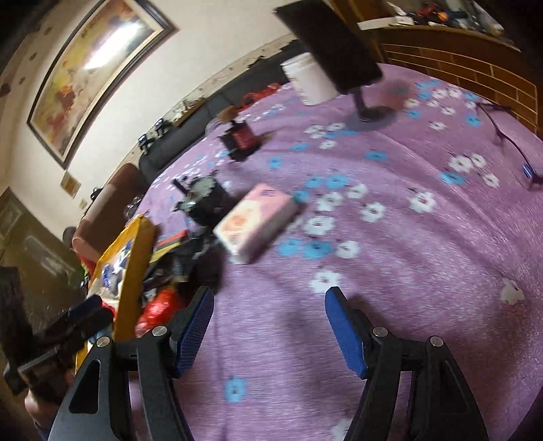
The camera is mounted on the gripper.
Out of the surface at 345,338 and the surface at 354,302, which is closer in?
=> the surface at 345,338
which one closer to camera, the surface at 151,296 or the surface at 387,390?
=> the surface at 387,390
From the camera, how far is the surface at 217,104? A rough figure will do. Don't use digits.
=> one hundred twenty-four centimetres
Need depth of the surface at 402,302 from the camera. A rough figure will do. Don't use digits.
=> ten centimetres
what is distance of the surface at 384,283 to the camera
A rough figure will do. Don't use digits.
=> twelve centimetres
